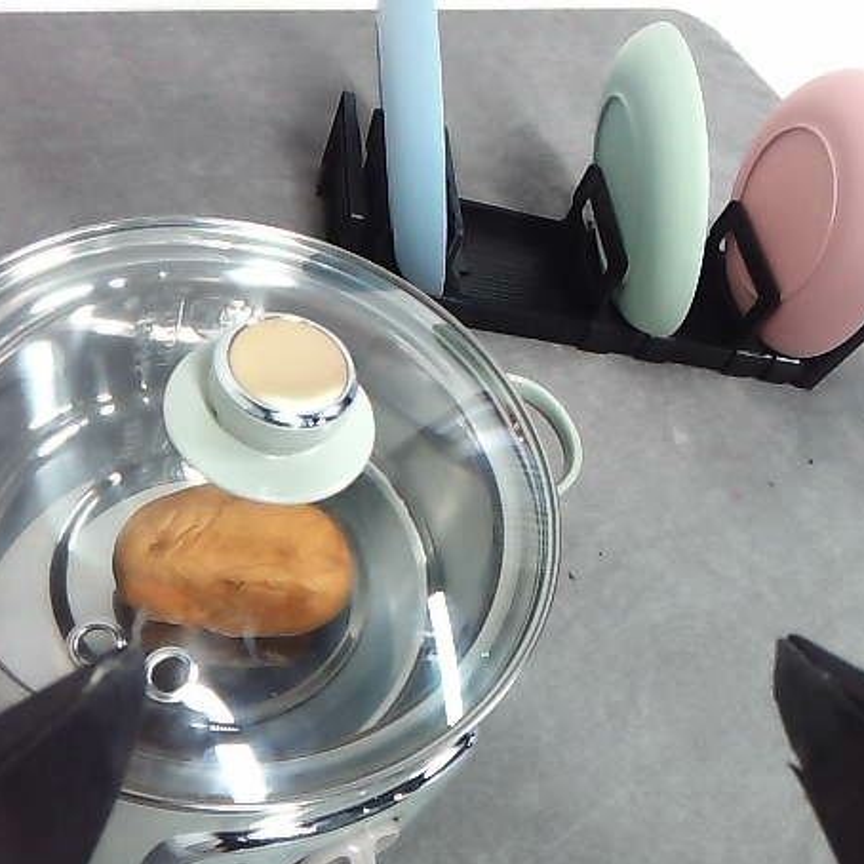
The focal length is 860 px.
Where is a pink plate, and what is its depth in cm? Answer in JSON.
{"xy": [821, 212], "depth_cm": 57.4}
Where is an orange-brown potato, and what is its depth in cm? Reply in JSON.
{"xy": [233, 560], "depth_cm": 33.8}
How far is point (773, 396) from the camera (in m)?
0.687
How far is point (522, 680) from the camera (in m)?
0.465
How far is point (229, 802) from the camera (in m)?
0.259
